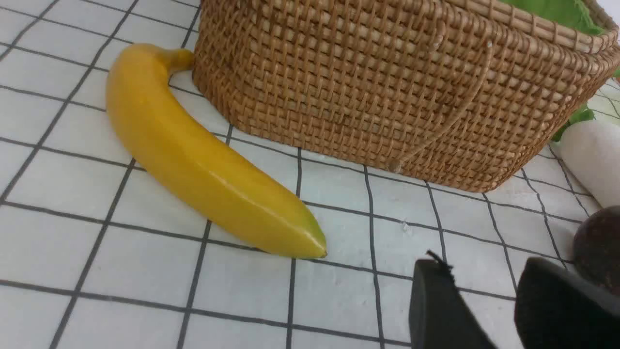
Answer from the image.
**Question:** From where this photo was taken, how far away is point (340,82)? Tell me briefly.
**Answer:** Around 0.265 metres.

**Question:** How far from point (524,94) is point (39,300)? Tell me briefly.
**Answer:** Estimated: 0.277 metres.

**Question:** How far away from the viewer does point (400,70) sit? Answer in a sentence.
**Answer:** That's 0.254 metres.

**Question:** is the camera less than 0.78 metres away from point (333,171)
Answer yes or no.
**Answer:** yes

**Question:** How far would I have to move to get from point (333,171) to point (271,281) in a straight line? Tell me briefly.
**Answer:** About 0.103 metres apart.

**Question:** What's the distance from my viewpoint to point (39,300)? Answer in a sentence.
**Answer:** That's 0.195 metres.

